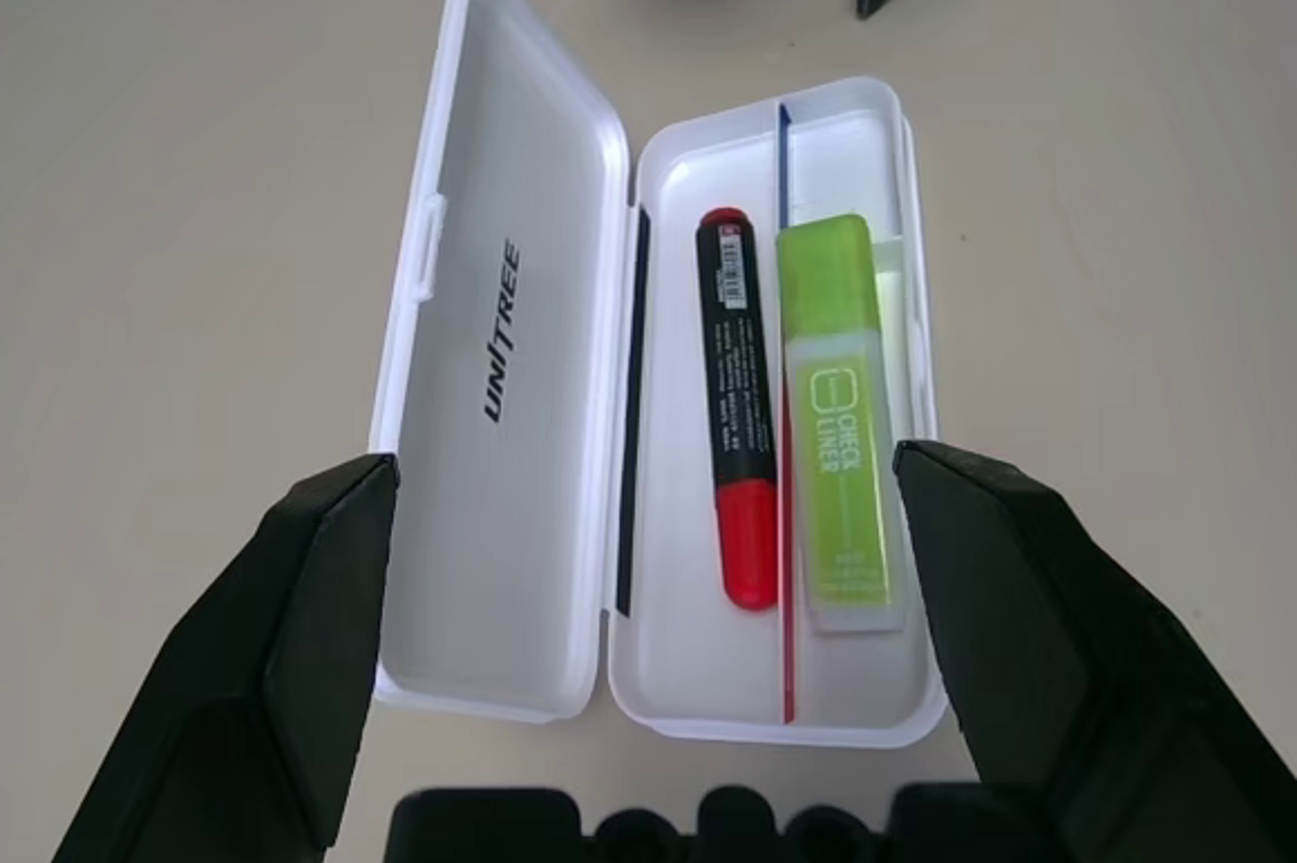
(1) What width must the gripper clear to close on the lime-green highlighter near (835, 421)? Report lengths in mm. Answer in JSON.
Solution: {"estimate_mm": 24}
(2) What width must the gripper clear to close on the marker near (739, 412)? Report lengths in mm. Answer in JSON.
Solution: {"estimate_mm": 17}
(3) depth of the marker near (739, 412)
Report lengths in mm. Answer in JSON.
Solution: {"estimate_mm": 248}
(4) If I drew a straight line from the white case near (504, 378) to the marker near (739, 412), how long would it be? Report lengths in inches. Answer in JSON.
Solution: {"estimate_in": 2.6}
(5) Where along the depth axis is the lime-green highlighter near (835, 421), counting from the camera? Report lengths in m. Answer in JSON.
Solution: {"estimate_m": 0.231}
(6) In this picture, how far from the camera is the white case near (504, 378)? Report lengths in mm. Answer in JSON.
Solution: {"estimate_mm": 236}
